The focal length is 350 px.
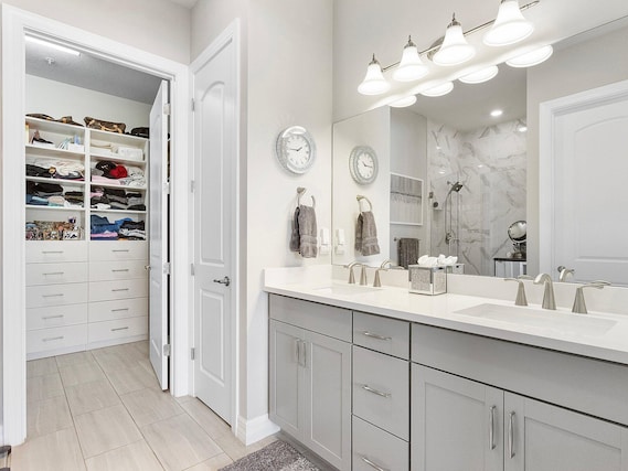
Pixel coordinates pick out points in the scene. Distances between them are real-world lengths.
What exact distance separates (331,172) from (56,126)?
9.71 ft

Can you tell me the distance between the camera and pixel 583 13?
1383mm

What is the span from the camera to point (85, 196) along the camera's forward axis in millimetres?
3631

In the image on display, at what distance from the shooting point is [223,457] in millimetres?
1857

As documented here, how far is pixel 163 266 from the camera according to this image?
2562 millimetres

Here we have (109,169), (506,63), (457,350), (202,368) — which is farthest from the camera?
(109,169)

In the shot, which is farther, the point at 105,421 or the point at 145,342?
the point at 145,342

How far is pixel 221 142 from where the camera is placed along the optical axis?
223 centimetres

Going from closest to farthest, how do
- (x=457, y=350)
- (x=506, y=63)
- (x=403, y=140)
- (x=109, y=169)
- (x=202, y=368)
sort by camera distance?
1. (x=457, y=350)
2. (x=506, y=63)
3. (x=403, y=140)
4. (x=202, y=368)
5. (x=109, y=169)

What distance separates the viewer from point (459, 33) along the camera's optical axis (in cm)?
162

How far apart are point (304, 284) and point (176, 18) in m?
2.11

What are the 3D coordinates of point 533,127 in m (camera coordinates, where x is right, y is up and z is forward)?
(0.97, 0.48, 1.53)

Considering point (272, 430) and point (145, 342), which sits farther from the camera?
point (145, 342)

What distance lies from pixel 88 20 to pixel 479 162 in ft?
8.05

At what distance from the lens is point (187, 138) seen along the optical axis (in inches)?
101

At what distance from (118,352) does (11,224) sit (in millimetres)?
1988

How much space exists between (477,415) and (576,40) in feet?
4.90

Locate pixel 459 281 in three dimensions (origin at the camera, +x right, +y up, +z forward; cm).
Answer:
(74, -24, 177)

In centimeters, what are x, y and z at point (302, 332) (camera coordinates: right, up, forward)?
(-6, -50, 182)

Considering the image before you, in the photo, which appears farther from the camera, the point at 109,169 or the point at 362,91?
the point at 109,169

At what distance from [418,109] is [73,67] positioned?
131 inches

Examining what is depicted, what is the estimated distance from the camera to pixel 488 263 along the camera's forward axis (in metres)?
1.68

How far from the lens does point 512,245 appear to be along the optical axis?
159cm
